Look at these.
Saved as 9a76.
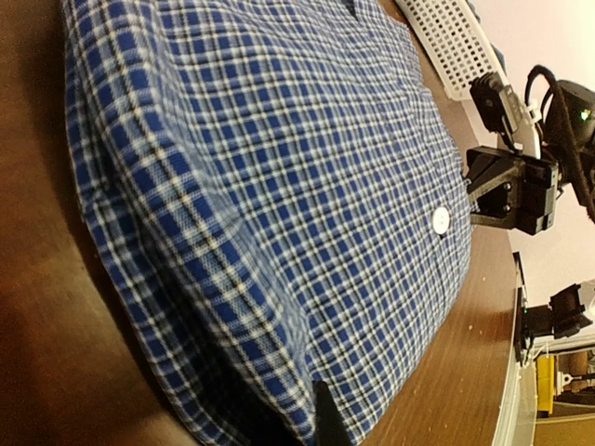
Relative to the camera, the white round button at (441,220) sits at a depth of 14.7 cm.
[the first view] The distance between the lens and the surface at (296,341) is 7.4 cm.
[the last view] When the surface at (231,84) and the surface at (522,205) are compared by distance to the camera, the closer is the surface at (231,84).
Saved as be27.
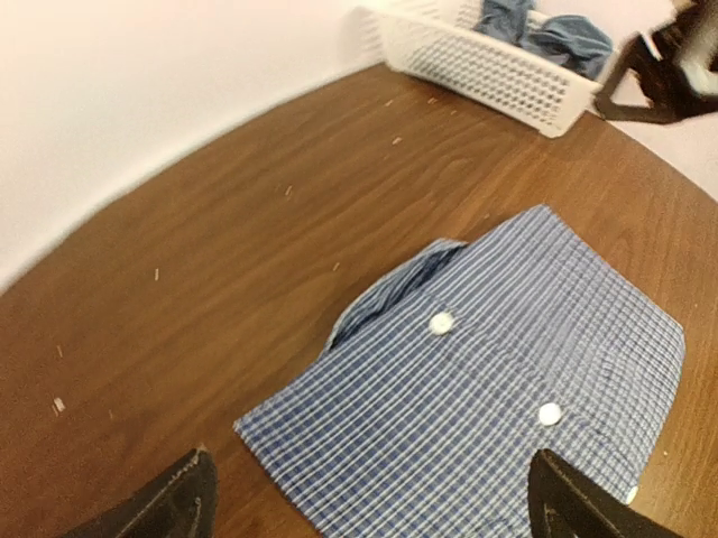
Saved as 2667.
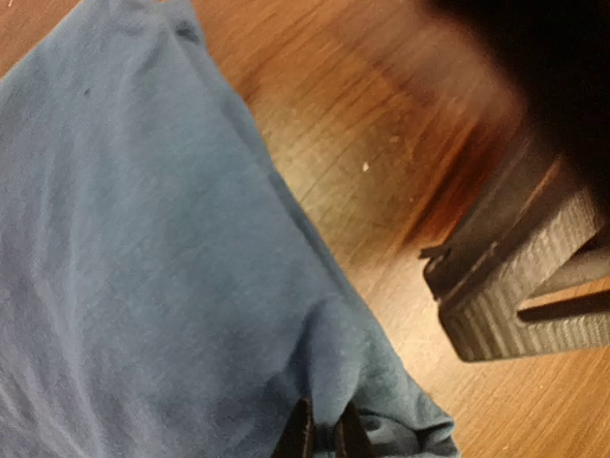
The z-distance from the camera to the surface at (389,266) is 12.1 cm.
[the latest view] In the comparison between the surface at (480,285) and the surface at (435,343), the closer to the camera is the surface at (480,285).
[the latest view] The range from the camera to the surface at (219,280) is 11.2 cm.
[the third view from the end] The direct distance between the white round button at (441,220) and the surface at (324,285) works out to 8.2 cm.
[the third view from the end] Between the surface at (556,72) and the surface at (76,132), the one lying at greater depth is the surface at (556,72).
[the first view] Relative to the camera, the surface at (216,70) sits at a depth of 8.1 cm.
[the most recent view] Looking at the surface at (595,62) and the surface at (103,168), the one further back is the surface at (103,168).
